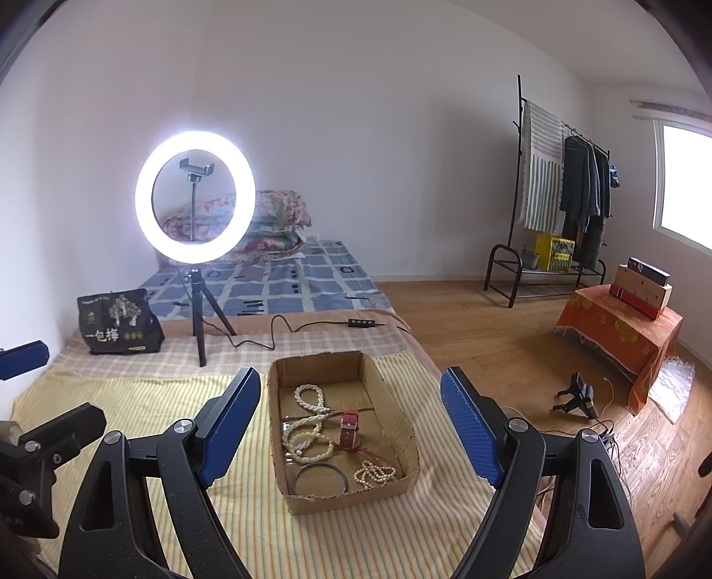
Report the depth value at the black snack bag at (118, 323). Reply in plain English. Looks like 18.6 inches.
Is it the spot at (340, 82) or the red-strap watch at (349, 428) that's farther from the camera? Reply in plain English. It would be the spot at (340, 82).
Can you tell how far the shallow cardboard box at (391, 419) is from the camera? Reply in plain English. 14.5 inches from the camera.
